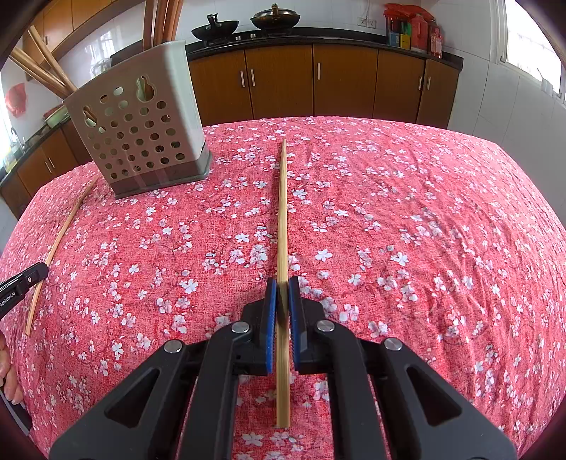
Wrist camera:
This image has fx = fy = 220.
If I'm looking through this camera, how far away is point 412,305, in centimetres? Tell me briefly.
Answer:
The z-distance from the camera to point 412,305 is 11.6 cm.
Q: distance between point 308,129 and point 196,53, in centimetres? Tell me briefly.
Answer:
Going straight from point 308,129 to point 196,53 covers 115.6 cm.
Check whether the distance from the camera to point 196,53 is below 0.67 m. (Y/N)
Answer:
N
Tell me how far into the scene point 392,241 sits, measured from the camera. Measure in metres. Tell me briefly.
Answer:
Looking through the camera, point 392,241 is about 0.151 m away.
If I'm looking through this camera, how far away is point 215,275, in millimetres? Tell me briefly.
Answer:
The z-distance from the camera to point 215,275 is 142 mm.
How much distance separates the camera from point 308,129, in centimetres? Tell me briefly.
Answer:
Point 308,129 sits 28.0 cm from the camera.
